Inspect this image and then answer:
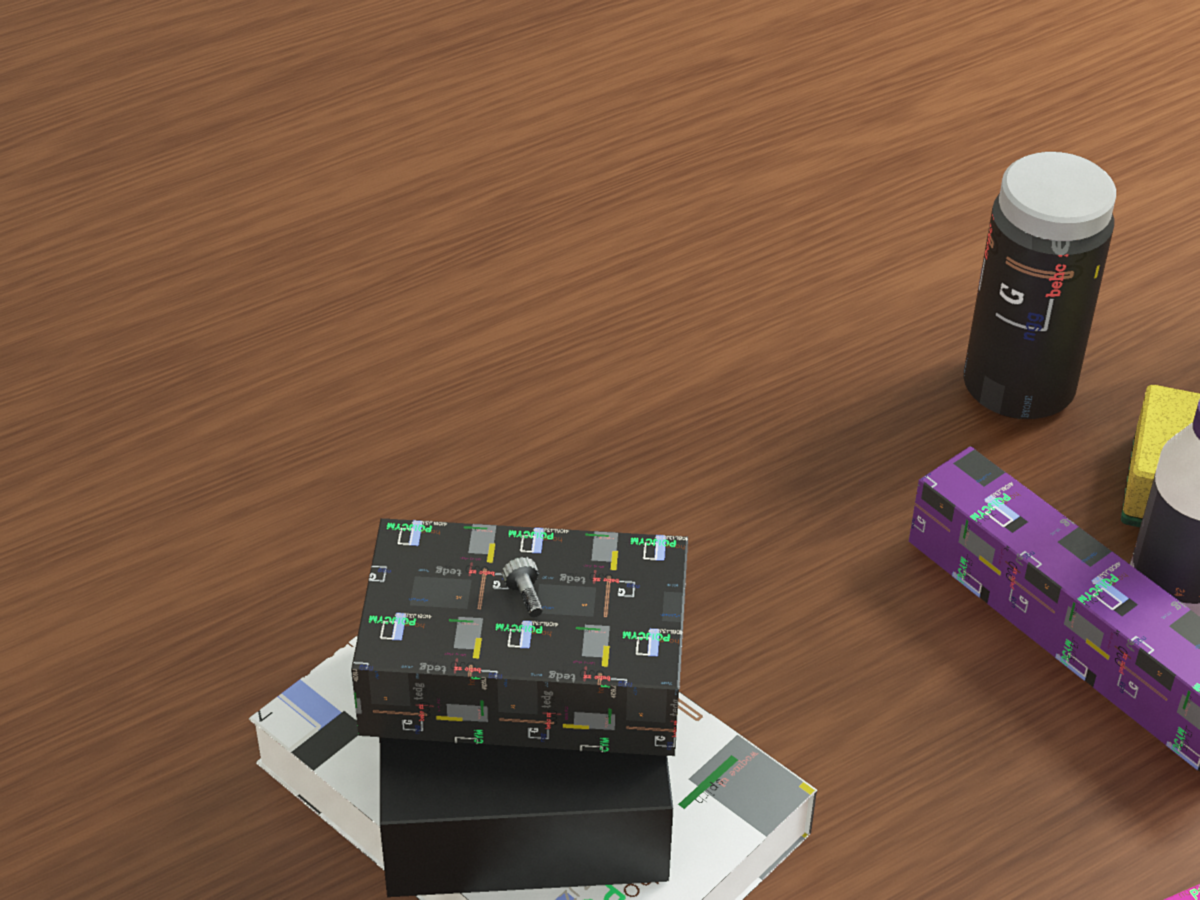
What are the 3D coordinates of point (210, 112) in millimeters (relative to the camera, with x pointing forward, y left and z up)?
(1341, 240, 208)

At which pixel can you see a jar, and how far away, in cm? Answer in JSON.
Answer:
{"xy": [1039, 284], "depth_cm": 108.4}

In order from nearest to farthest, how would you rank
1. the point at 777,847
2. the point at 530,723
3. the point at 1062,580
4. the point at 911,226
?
1. the point at 530,723
2. the point at 777,847
3. the point at 1062,580
4. the point at 911,226

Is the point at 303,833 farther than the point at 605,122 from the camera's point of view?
No

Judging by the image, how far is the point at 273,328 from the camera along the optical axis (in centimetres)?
120.1

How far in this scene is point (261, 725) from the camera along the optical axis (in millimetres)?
966

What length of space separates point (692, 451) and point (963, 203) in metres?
0.27

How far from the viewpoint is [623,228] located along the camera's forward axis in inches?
49.84

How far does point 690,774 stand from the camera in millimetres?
950

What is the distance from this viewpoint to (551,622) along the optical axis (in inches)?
34.70

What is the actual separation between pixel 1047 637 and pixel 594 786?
272mm

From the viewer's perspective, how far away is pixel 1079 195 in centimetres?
107.0

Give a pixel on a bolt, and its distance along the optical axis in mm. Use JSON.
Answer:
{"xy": [523, 582], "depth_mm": 883}

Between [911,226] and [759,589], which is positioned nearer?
[759,589]

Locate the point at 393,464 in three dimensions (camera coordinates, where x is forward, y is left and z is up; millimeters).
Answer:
(1128, 107, -8)

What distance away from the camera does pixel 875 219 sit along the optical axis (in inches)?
50.17

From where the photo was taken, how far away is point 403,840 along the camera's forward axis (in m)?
0.88

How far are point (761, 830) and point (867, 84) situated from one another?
23.53 inches

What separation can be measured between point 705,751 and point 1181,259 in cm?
47.7
